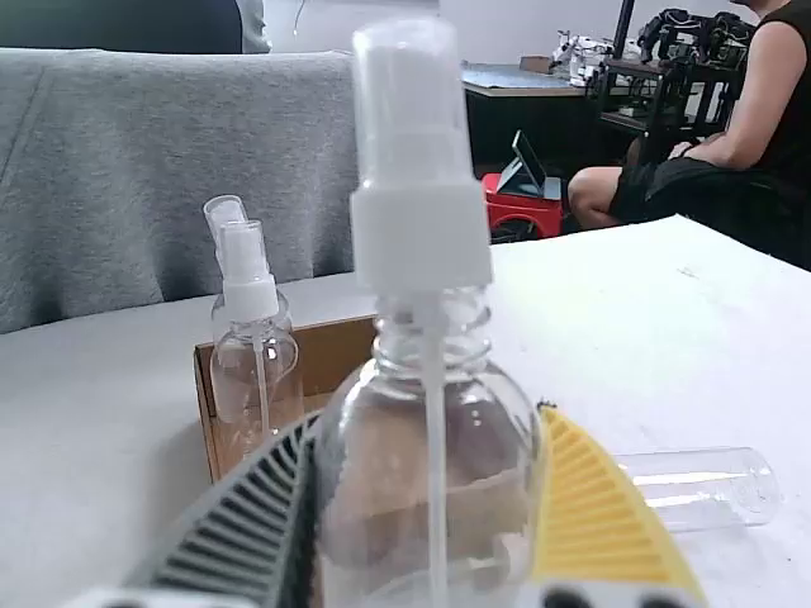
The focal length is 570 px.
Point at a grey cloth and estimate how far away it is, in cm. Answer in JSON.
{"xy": [119, 145], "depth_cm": 41.3}
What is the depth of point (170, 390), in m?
0.398
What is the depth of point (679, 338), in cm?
46.7
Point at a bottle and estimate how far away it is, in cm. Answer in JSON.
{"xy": [428, 462], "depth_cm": 9.6}
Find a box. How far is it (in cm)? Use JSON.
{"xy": [333, 348], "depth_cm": 38.0}
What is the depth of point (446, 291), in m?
0.088
